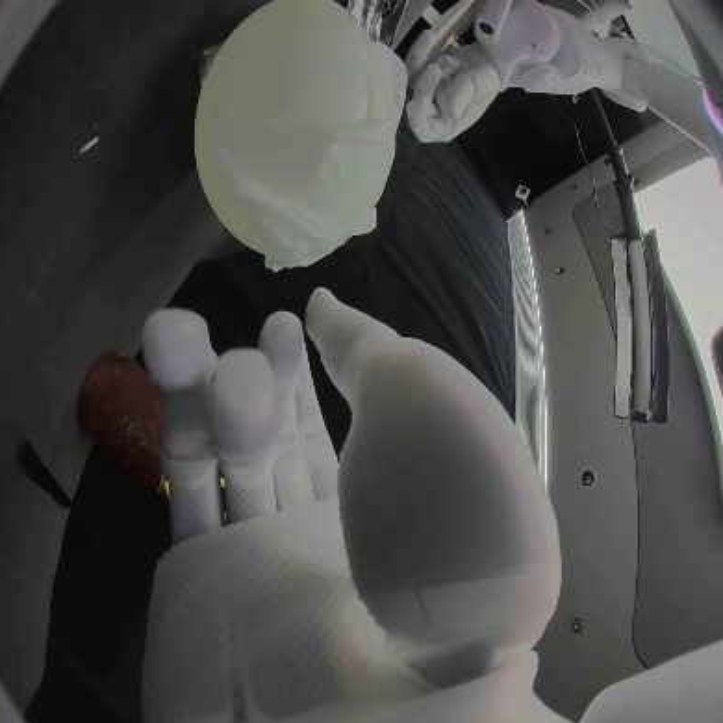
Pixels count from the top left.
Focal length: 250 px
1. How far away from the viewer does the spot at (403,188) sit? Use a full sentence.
The camera is separated from the spot at (403,188) by 1.203 metres.
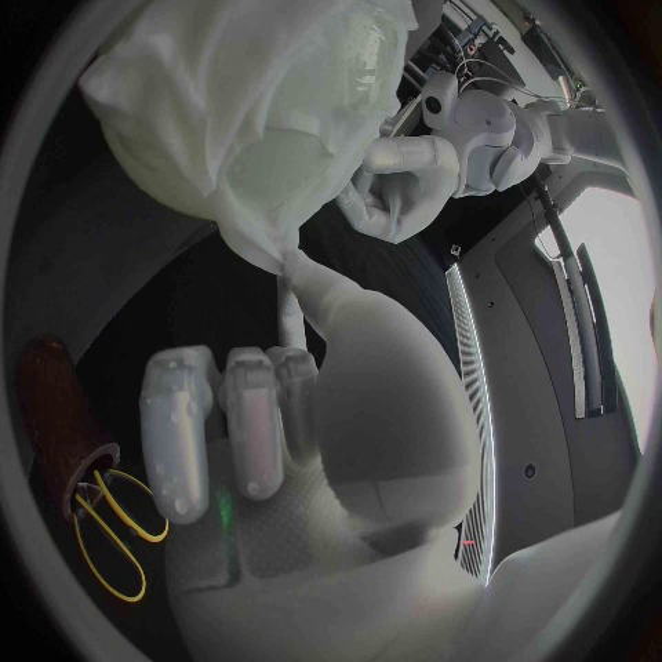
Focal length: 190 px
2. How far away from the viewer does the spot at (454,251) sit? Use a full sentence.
The camera is separated from the spot at (454,251) by 2.170 metres.
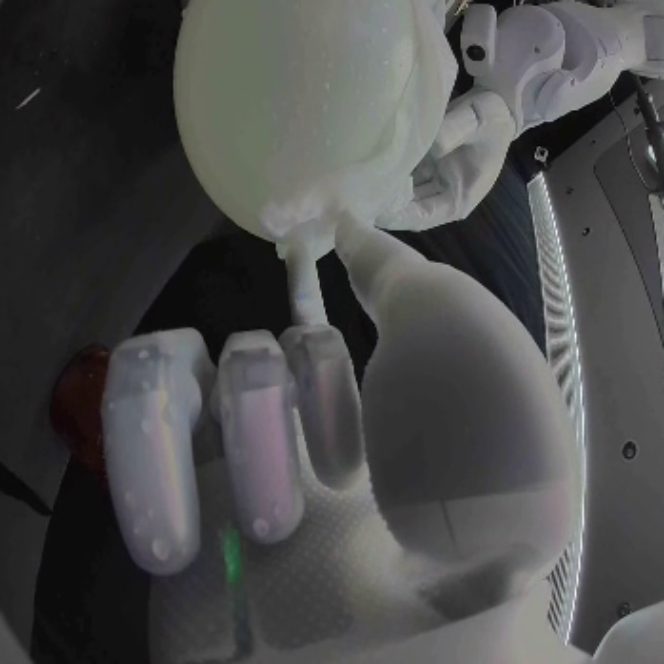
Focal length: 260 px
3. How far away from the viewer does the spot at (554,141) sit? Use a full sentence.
The camera is separated from the spot at (554,141) by 1.620 metres.
